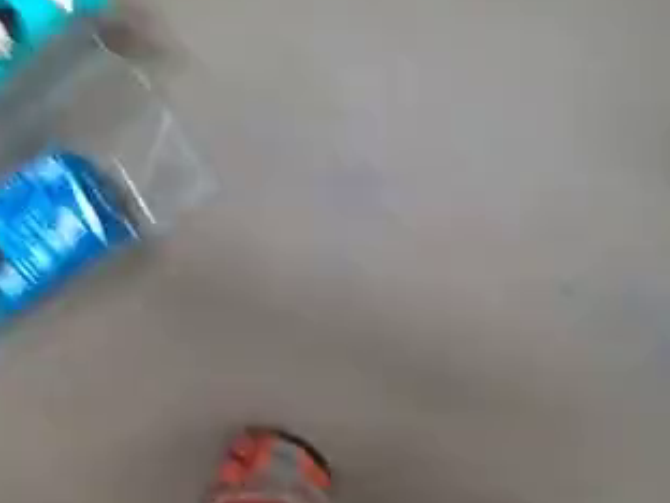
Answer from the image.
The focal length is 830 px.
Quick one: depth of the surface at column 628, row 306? Around 55 centimetres
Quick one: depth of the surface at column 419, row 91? Around 55 centimetres
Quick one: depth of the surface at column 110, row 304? Around 56 centimetres
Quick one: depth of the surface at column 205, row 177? Around 55 centimetres
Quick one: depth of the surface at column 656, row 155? Around 54 centimetres
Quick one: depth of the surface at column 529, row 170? Around 55 centimetres
